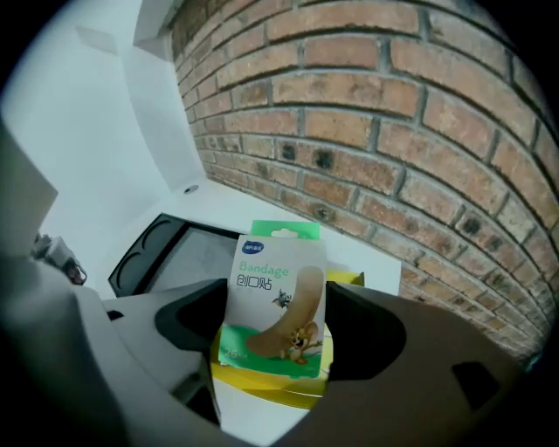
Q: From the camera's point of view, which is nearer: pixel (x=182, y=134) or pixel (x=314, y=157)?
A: Pixel (x=314, y=157) is closer.
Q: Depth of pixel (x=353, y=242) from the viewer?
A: It's about 27.7 cm away.
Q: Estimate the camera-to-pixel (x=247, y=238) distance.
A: Maybe 9.7 cm.
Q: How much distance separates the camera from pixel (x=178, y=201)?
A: Its depth is about 44.2 cm.
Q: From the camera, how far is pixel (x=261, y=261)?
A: I'd estimate 9.0 cm.
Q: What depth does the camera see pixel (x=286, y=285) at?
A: Close to 8.0 cm.
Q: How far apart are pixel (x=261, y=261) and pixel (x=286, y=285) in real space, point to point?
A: Just about 2.4 cm.
